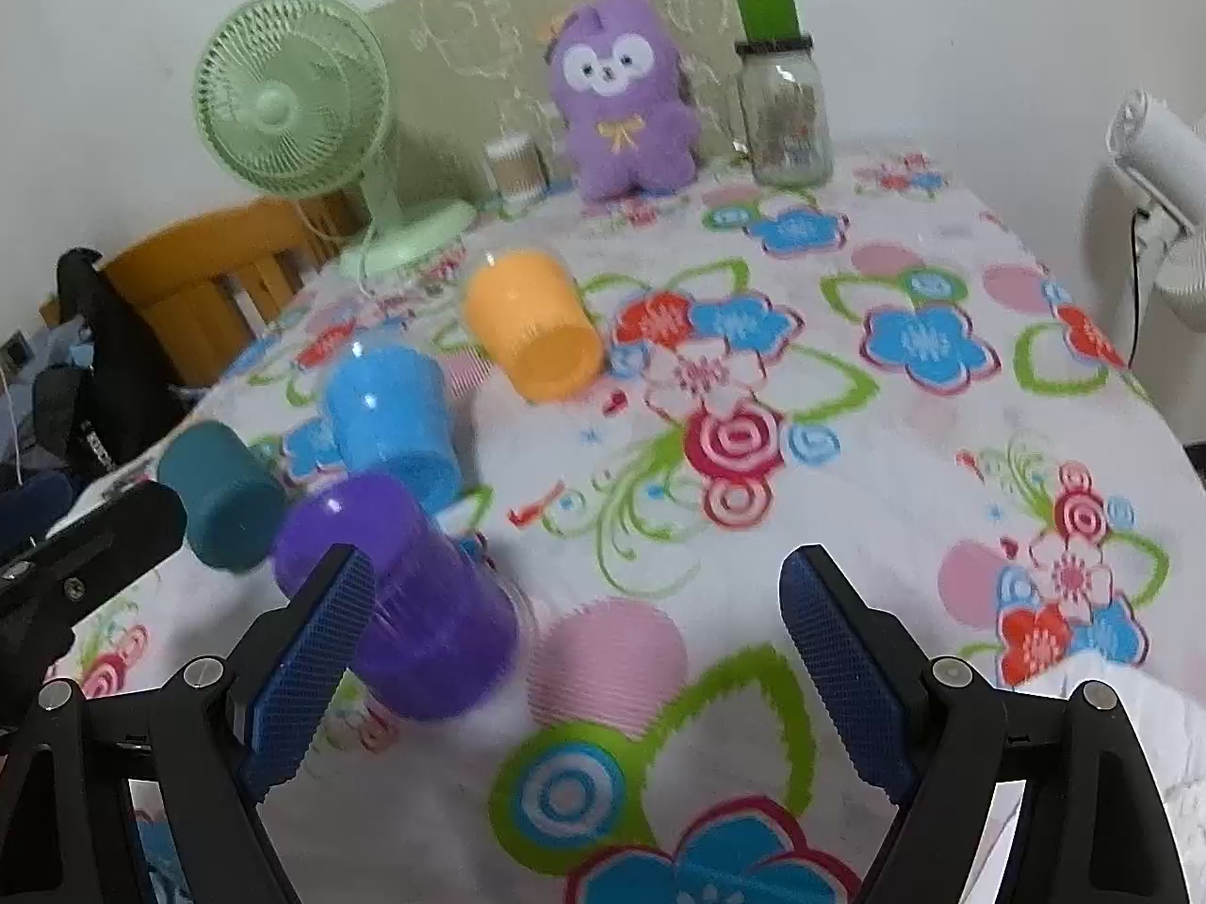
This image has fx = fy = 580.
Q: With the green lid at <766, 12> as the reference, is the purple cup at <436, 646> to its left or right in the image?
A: Left.
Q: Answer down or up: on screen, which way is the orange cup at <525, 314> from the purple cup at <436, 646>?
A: Up.
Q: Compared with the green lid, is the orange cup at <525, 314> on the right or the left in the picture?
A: Left.
